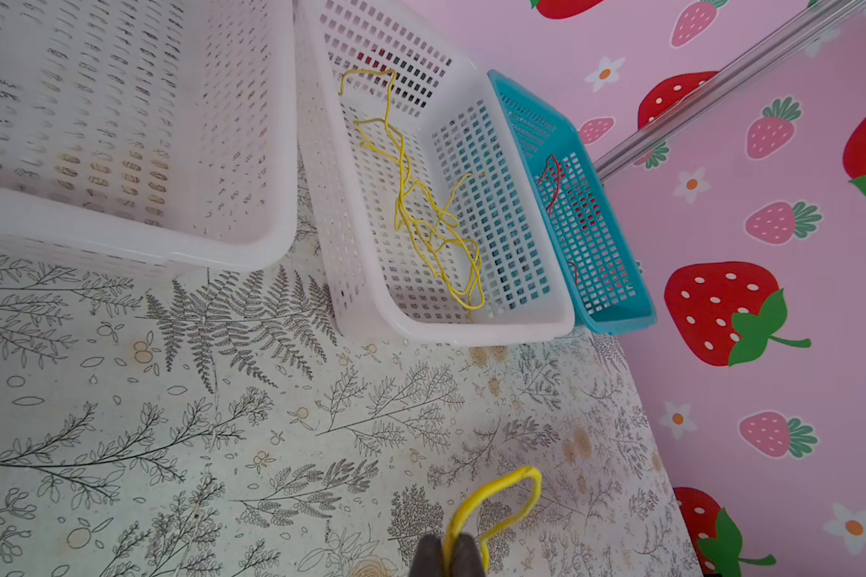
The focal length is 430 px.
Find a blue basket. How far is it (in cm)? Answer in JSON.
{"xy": [608, 290], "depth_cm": 69.2}
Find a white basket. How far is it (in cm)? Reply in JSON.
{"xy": [357, 29], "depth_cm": 44.1}
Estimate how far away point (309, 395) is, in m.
0.329
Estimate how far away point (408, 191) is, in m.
0.497
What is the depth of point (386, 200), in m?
0.470
